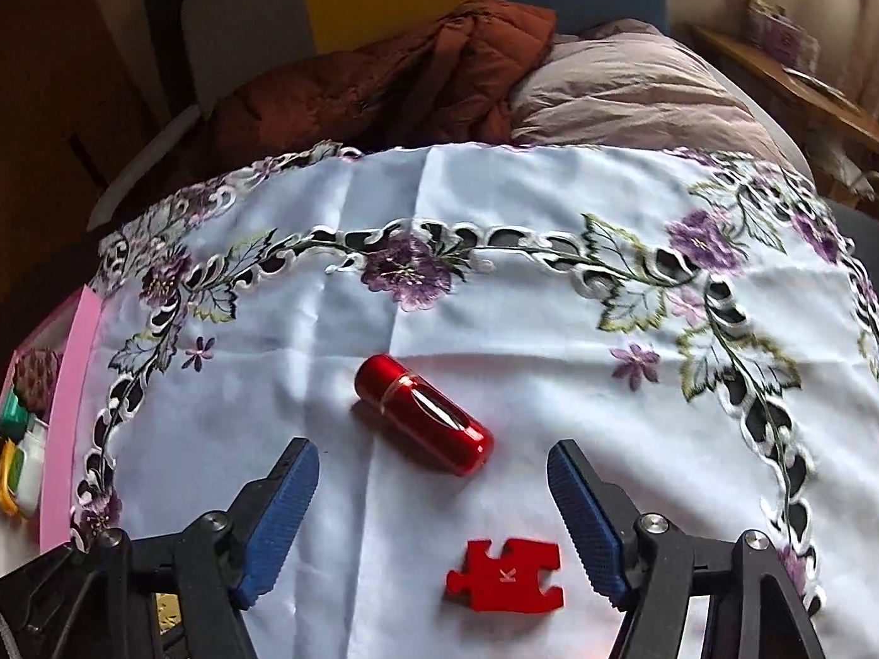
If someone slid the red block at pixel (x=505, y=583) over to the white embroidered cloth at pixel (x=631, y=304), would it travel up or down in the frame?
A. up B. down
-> A
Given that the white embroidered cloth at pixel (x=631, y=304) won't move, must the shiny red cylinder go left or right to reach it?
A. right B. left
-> A
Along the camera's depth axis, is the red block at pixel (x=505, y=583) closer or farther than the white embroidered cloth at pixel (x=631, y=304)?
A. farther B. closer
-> B
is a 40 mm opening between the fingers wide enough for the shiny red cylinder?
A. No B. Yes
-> B
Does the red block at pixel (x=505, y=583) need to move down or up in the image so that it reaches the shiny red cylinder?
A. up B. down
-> A
